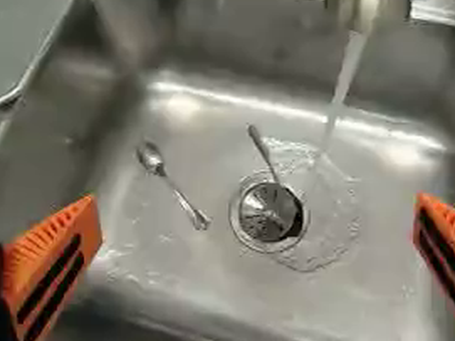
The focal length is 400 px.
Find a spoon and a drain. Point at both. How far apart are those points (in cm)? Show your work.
Spoon: pixel (150, 158), depth ≈ 59.6 cm
Drain: pixel (266, 209), depth ≈ 58.4 cm
Difference in the image plane ≈ 18.6 cm
Depth difference = 59.6 − 58.4 = 1.2 cm
Total distance = √(difference in the image plane² + depth difference²) = √(18.6² + 1.2²) = 18.6 cm
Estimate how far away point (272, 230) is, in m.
0.570
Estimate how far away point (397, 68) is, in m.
0.525
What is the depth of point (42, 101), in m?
0.436
